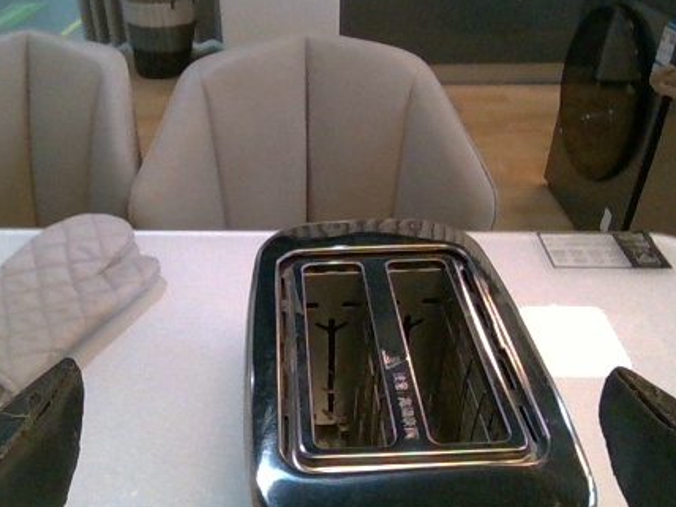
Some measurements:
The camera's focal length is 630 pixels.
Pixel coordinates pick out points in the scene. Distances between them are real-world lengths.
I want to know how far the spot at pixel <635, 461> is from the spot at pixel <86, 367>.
~56.3 centimeters.
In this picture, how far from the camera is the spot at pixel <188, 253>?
~74.7 centimeters.
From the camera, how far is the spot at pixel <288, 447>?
~28.6 centimeters.
